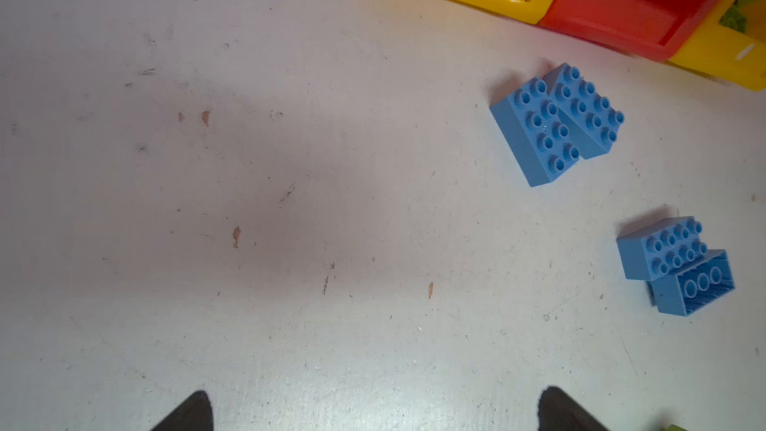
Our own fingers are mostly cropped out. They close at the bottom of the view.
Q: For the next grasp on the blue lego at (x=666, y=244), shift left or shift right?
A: right
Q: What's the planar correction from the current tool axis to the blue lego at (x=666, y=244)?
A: right by 22.5 centimeters, down by 3.5 centimeters
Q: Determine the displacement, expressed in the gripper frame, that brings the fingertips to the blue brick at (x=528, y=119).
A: right by 10.6 centimeters, up by 5.0 centimeters, forward by 16.2 centimeters
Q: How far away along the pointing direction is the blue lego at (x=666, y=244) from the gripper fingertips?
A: 15.2 centimeters
